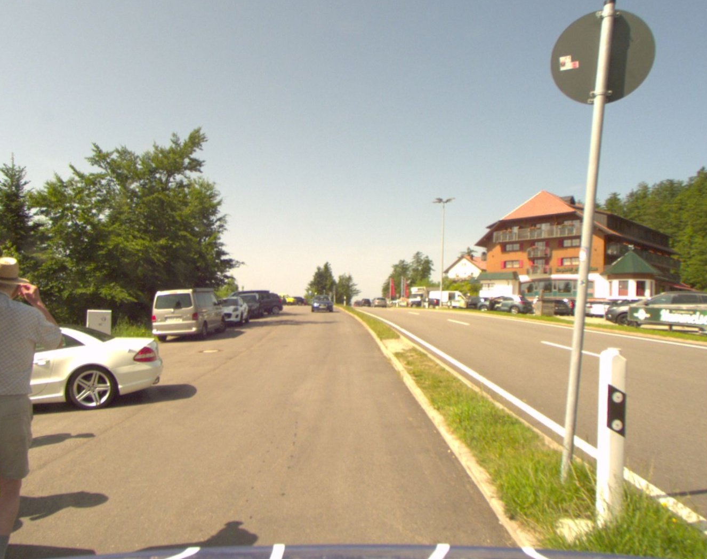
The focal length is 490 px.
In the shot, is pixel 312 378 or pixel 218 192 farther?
pixel 218 192

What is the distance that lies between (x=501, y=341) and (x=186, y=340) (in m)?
11.6

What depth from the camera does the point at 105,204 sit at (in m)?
21.1

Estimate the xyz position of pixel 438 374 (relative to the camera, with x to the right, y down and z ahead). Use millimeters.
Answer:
(1567, 1895, 9884)

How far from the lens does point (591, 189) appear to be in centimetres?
328

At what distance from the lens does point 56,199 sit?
1903cm

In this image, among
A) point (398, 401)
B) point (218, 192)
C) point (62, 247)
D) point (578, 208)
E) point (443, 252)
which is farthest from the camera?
point (578, 208)

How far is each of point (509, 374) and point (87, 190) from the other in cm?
1974

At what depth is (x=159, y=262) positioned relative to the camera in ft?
72.1

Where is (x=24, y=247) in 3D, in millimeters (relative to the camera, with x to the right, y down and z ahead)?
(-14368, -1425, 19204)

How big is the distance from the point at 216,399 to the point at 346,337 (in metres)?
10.7

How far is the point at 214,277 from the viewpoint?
29988 mm

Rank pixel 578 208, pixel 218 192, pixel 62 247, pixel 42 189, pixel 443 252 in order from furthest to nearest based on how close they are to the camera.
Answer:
pixel 578 208
pixel 443 252
pixel 218 192
pixel 62 247
pixel 42 189

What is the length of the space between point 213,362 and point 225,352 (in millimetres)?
2161

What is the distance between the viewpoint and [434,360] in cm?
1214

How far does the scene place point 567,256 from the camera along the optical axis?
81.8 metres

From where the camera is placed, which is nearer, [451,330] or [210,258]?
[451,330]

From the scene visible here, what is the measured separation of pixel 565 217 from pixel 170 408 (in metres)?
83.5

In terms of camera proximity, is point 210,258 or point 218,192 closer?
point 210,258

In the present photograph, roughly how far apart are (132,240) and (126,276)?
10.9 ft

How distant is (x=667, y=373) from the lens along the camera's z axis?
34.6 ft

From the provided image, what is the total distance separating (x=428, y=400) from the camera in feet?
24.7

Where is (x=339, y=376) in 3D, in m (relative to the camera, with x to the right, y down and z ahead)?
(-0.38, 2.06, 10.24)
